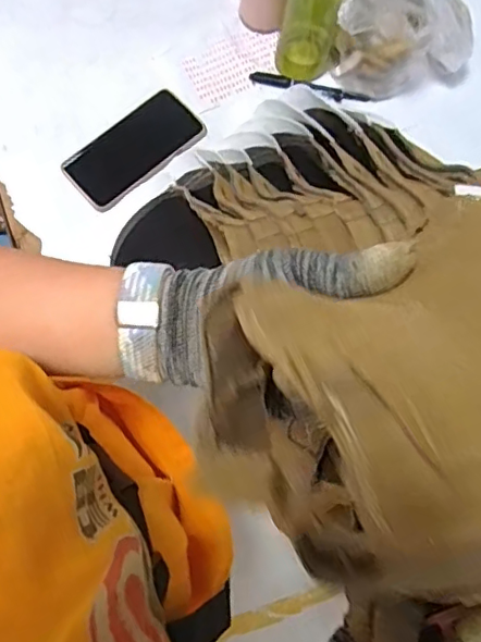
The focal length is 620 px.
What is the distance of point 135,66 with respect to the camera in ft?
2.552

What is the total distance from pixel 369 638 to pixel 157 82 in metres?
0.674

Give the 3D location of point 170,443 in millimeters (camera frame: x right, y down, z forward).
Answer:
(-56, 96, 472)

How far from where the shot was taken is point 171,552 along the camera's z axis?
0.408 metres

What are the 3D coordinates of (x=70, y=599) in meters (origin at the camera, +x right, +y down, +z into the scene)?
(-0.070, 0.114, 0.240)

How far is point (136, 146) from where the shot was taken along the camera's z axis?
2.386ft

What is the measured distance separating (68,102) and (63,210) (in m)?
0.145

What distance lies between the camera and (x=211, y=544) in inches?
18.66

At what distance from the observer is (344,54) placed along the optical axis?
785mm

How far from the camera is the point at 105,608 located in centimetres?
28.0

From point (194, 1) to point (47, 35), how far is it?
192 millimetres

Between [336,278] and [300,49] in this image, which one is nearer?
[336,278]

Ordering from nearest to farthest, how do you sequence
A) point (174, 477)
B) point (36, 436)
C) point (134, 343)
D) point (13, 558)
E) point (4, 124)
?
1. point (13, 558)
2. point (36, 436)
3. point (134, 343)
4. point (174, 477)
5. point (4, 124)

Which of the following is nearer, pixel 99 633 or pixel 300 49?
pixel 99 633

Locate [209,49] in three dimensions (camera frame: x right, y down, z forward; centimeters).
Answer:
(-4.3, -33.5, 79.1)

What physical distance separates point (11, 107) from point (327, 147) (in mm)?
404

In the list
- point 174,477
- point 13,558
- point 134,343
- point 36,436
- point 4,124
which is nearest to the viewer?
point 13,558

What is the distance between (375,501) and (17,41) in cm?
79.3

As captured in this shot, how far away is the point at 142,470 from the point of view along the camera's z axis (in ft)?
1.410

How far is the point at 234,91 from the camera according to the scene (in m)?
0.785

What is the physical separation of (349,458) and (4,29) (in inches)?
31.73

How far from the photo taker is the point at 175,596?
0.387 meters

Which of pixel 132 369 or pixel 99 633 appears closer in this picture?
pixel 99 633
